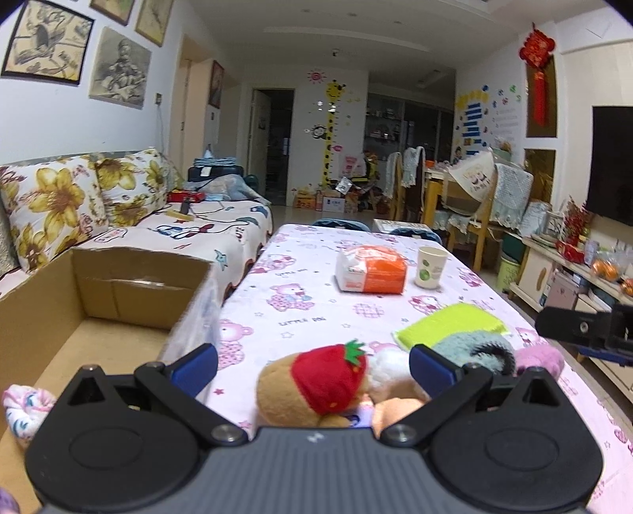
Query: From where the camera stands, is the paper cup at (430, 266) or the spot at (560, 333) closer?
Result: the spot at (560, 333)
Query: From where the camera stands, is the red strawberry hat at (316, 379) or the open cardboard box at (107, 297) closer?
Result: the red strawberry hat
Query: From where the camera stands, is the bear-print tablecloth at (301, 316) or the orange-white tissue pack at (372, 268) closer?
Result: the bear-print tablecloth
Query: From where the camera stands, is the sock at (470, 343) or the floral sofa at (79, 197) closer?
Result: the sock
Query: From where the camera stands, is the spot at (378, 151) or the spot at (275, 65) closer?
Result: the spot at (275, 65)
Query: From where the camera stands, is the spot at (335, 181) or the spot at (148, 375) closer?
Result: the spot at (148, 375)
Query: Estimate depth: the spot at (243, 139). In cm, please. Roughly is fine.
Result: 377 cm
